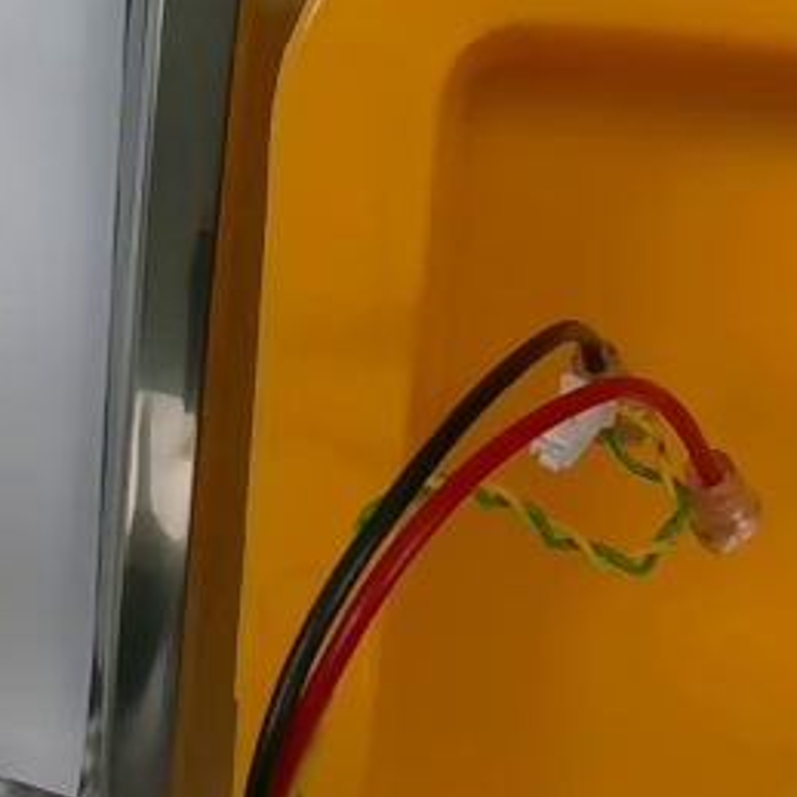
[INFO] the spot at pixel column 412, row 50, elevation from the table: 7 centimetres
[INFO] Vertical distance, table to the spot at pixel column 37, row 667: 0 centimetres
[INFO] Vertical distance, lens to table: 19 centimetres
